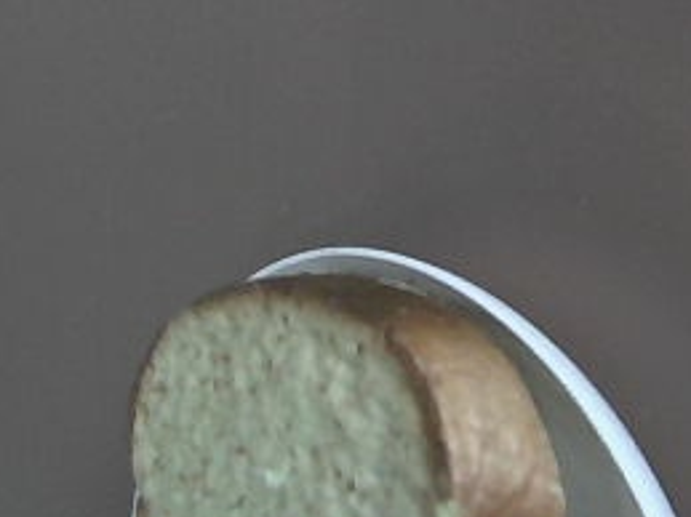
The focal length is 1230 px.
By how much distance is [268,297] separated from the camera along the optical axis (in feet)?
0.84

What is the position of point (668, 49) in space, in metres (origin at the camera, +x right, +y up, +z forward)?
(0.071, 0.046, 0.265)

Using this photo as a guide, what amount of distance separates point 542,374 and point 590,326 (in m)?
0.02

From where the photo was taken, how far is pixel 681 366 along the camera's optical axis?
267 millimetres

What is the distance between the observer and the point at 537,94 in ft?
0.96

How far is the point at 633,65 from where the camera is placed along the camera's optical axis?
0.891 ft

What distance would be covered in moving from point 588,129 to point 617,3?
3.0 cm

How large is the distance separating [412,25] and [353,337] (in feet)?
0.39

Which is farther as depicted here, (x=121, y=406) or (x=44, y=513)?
(x=44, y=513)

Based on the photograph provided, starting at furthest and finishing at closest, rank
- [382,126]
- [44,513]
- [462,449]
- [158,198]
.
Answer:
1. [44,513]
2. [158,198]
3. [382,126]
4. [462,449]

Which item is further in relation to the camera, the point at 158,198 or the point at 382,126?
the point at 158,198

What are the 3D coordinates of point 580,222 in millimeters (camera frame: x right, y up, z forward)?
(55, 8, 285)

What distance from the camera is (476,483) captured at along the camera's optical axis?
0.21 metres

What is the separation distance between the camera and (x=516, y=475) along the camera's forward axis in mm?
216

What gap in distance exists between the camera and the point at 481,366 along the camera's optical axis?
22.3cm

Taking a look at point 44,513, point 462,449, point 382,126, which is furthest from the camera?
point 44,513

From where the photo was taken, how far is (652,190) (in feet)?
0.89

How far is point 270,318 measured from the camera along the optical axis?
25.4cm

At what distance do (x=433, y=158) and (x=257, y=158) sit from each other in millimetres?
75

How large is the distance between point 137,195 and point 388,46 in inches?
5.22

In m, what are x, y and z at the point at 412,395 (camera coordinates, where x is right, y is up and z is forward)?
(0.012, -0.024, 0.221)

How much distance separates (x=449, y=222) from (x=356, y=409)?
0.10m

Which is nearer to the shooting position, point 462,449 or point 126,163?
point 462,449
